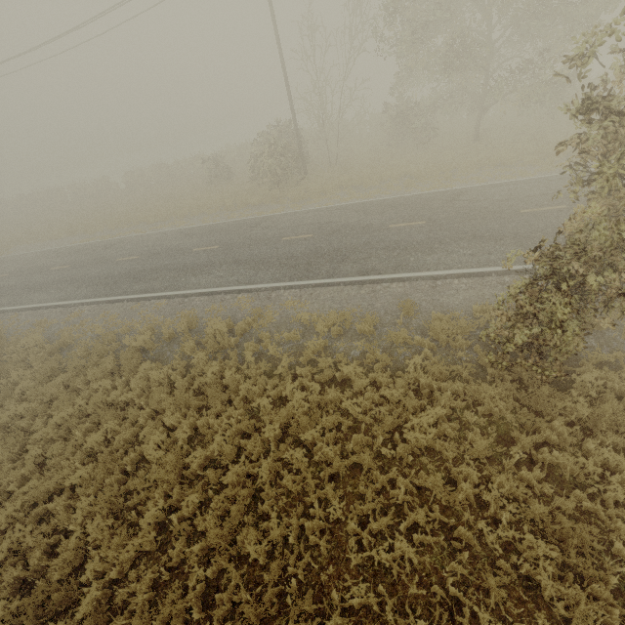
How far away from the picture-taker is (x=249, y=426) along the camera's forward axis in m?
7.57

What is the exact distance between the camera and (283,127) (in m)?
22.4

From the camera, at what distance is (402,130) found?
73.2 ft

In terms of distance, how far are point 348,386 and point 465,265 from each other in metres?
5.97

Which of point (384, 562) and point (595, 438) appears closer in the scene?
point (384, 562)

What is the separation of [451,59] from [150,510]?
2169 centimetres

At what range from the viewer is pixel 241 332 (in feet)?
34.3

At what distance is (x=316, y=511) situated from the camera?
6027mm

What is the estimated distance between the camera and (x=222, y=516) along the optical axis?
650 centimetres

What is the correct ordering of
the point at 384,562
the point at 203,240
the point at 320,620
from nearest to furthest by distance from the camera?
the point at 320,620
the point at 384,562
the point at 203,240

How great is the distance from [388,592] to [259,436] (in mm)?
3977

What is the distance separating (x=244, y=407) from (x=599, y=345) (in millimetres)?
8873

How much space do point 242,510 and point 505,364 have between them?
21.1ft

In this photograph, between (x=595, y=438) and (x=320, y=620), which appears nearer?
(x=320, y=620)

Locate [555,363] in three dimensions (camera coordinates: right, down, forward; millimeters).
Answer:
(5333, 1127, 6867)

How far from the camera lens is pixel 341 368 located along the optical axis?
8078mm

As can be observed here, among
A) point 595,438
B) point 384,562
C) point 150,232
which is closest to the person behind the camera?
point 384,562

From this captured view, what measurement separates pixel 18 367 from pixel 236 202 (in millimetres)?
14332

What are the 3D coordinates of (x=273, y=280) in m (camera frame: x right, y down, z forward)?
(-1.54, -1.27, 12.48)

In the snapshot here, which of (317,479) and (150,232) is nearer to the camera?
(317,479)

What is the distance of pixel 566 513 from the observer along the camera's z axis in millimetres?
5219
